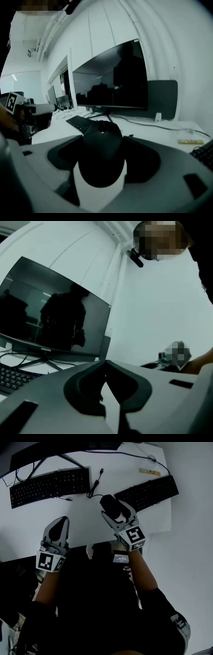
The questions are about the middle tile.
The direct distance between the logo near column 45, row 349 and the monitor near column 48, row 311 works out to 16.9 cm.
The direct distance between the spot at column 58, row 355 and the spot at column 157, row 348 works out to 86.9 cm.
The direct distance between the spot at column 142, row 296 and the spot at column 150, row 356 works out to 79.6 cm.
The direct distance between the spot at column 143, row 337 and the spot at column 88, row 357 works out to 63.0 cm.
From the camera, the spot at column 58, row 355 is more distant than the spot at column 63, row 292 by 8.5 cm.
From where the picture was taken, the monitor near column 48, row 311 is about 26.8 cm away.
